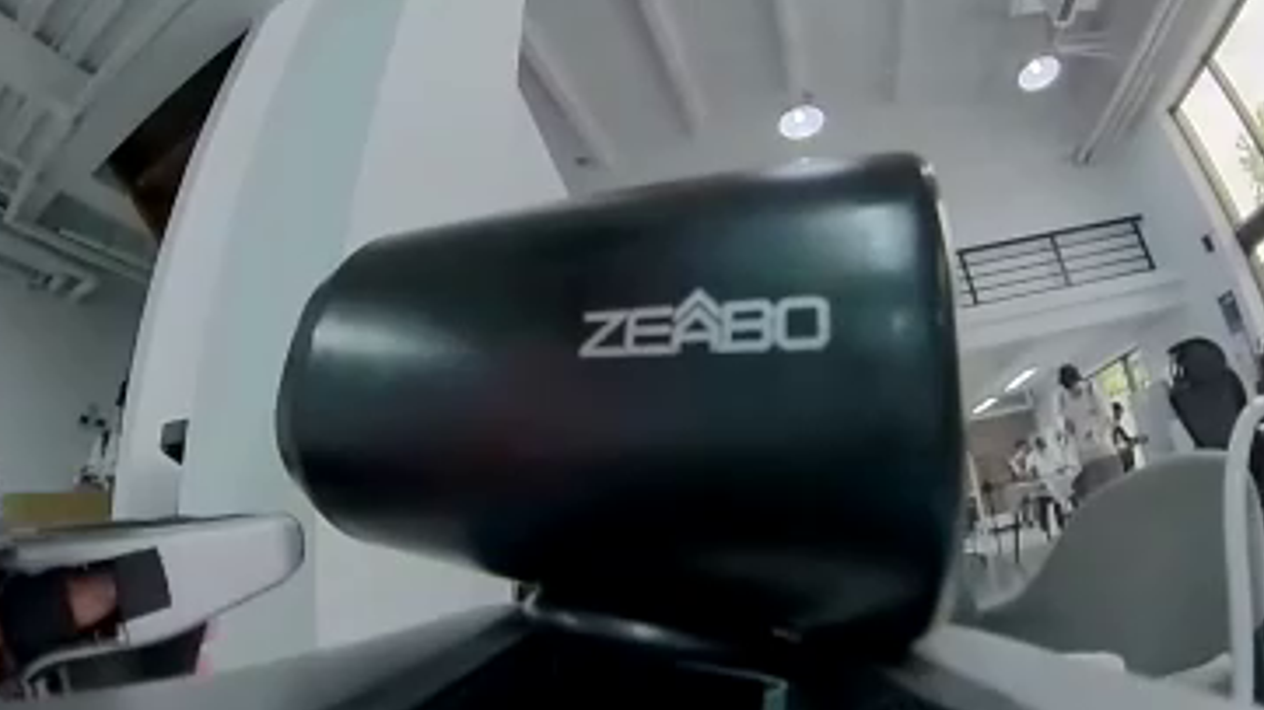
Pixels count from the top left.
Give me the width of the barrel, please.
3.0 inches
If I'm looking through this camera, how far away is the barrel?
3.1 inches
